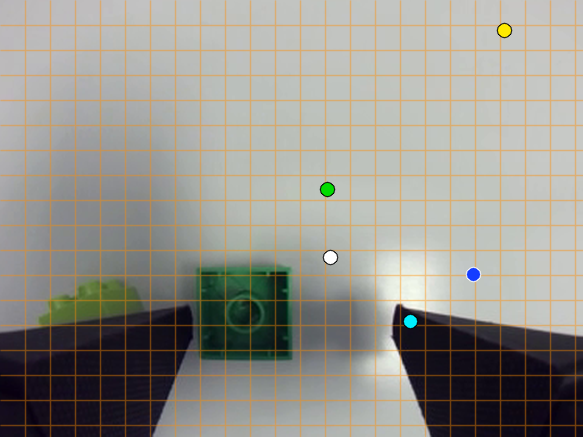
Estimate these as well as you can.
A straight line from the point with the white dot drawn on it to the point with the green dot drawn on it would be 2.7 cm long.
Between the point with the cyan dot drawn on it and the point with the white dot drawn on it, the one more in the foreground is the point with the cyan dot drawn on it.
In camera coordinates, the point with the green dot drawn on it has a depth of 14.0 cm.
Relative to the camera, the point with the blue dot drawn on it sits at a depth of 13.8 cm.
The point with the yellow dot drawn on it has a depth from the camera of 15.5 cm.
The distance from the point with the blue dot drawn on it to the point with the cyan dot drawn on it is 6.3 cm.
